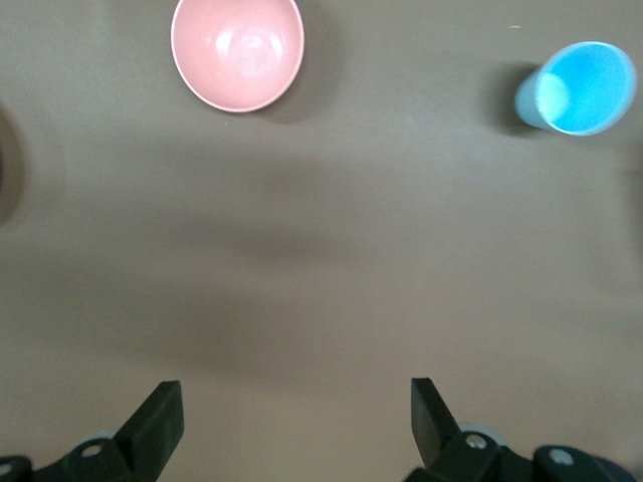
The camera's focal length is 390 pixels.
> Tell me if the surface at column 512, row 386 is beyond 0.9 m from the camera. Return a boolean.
false
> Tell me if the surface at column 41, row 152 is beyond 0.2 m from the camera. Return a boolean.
true
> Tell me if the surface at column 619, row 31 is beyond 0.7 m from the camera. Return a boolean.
false
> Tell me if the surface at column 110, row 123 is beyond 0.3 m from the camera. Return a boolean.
true
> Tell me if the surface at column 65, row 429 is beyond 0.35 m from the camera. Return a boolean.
true
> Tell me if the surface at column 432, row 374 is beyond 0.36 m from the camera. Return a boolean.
true
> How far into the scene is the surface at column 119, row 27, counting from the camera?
approximately 0.440 m
